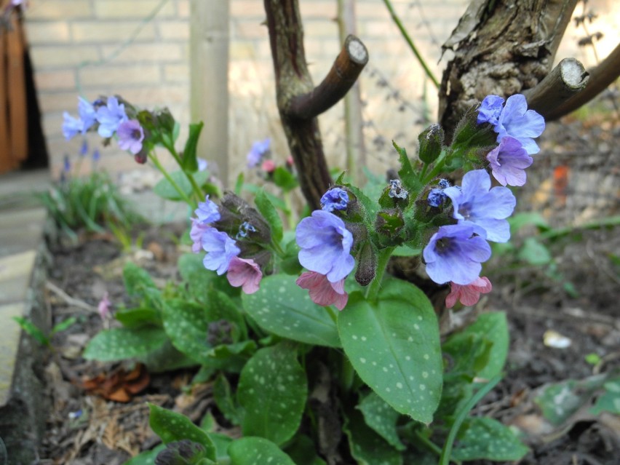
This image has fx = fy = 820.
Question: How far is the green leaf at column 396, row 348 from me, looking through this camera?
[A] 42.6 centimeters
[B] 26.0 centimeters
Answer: [B] 26.0 centimeters

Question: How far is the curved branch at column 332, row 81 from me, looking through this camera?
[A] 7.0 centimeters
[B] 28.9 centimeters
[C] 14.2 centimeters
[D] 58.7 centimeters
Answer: [B] 28.9 centimeters

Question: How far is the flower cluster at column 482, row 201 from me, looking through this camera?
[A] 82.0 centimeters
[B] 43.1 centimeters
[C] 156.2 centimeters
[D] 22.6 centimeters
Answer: [D] 22.6 centimeters

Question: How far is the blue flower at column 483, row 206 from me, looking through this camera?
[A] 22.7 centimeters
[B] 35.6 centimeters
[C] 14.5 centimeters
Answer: [A] 22.7 centimeters

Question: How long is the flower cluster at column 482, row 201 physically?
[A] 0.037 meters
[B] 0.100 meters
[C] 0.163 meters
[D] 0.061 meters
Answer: [D] 0.061 meters

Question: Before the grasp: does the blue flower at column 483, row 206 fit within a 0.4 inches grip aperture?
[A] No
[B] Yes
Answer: [A] No

